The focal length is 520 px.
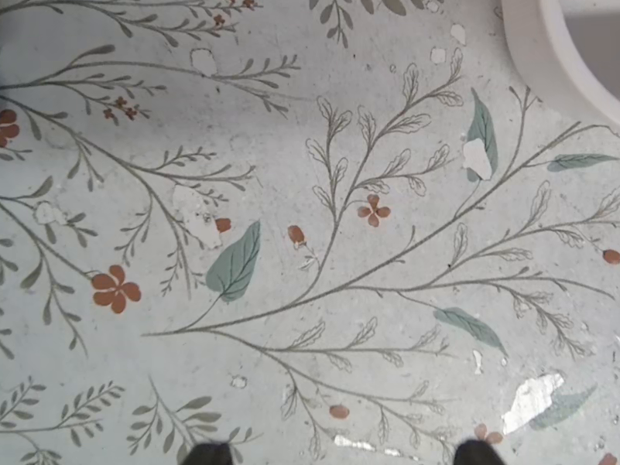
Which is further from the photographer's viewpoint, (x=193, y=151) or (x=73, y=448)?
(x=73, y=448)

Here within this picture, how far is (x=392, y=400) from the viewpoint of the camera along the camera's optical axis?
8.86 inches

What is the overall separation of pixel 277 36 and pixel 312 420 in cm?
14.9

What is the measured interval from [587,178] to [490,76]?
57 mm

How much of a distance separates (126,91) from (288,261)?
0.091m

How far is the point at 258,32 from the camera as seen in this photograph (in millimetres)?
206

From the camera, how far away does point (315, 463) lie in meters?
0.231

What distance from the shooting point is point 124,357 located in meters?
0.229

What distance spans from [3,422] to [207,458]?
0.180 m

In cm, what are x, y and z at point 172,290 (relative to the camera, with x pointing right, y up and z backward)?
(-5.5, -2.1, -22.4)

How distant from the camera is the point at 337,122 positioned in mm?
210

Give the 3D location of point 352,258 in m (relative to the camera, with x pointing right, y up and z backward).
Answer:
(0.018, -0.009, -0.218)

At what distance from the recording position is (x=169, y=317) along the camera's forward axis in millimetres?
226

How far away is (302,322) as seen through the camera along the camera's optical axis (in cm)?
22.3

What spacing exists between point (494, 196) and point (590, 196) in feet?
0.132

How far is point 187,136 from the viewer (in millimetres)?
214

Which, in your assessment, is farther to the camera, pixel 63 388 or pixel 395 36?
pixel 63 388

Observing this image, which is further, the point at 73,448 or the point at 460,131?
the point at 73,448

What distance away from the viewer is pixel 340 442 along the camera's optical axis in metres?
0.229

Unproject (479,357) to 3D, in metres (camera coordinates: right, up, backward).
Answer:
(0.072, -0.049, -0.220)
